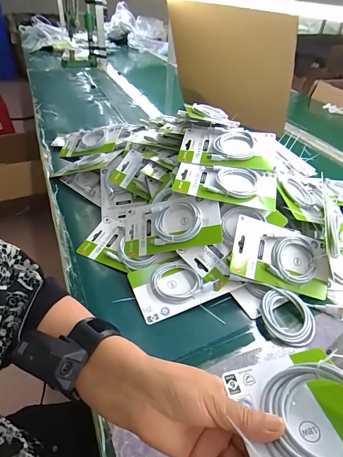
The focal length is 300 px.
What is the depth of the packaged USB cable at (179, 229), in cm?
52.5
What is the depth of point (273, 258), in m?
0.48
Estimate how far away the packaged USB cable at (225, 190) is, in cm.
53.3
